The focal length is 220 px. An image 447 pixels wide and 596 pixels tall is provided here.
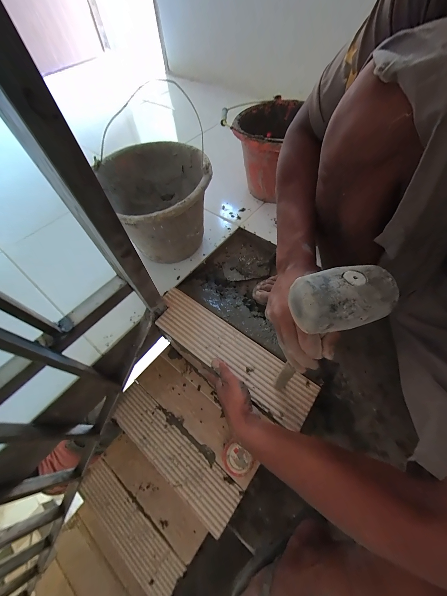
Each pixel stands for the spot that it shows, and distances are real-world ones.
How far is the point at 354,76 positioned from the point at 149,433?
768mm

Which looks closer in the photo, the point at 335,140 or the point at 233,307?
the point at 335,140

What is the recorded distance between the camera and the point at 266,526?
1.688 feet

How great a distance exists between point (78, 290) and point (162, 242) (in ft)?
1.367

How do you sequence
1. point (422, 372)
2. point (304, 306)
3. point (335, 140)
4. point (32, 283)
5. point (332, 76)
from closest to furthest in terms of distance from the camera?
1. point (304, 306)
2. point (335, 140)
3. point (332, 76)
4. point (422, 372)
5. point (32, 283)

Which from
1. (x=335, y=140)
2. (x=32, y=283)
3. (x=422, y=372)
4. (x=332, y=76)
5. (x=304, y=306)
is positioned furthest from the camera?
(x=32, y=283)

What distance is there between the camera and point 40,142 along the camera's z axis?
0.649 ft

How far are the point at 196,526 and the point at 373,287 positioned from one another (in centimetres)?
83.3

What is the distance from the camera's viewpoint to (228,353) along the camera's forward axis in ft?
1.522

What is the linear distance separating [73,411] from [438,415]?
68.7 centimetres

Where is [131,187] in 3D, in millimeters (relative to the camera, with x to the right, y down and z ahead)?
(-235, -281, 555)

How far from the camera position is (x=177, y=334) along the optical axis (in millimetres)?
488

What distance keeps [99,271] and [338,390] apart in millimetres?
761

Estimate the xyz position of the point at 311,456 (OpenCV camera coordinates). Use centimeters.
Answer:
(11.0, 19.9, 27.4)

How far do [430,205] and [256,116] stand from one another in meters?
0.666

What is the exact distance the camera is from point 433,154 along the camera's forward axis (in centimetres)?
18.2

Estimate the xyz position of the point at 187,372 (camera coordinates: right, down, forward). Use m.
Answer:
(-0.107, 0.223, 0.649)

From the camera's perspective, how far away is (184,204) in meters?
0.424

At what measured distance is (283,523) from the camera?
51.8 cm

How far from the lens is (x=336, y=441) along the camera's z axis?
0.431 meters

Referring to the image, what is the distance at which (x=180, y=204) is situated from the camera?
0.420 meters

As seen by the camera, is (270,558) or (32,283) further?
(32,283)

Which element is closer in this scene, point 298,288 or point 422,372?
point 298,288
